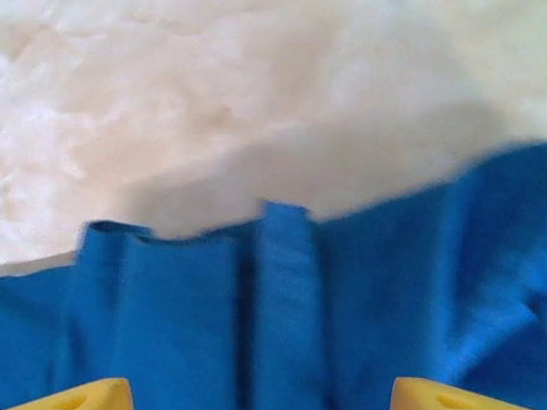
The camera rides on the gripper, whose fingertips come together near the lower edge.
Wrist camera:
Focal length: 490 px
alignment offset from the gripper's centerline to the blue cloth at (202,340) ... left by 2.0 centimeters, down by 3.9 centimeters
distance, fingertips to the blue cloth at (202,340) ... 7.9 centimeters
